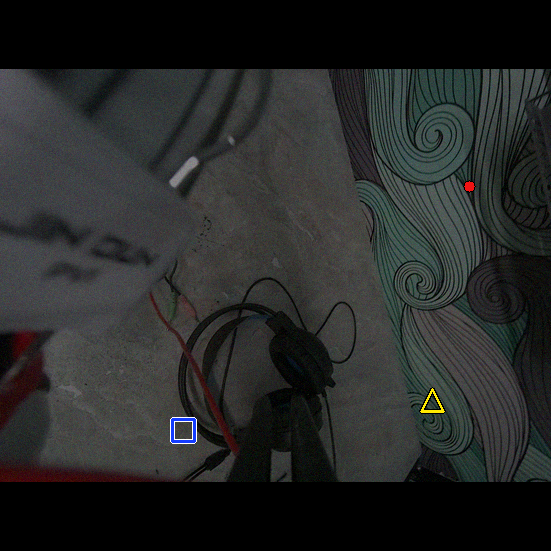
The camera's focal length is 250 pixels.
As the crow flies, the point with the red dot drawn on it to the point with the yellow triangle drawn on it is 19 inches.
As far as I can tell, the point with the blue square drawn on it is 14 inches from the camera.
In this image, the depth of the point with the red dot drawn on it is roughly 19 inches.
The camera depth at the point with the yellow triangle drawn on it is 25 inches.
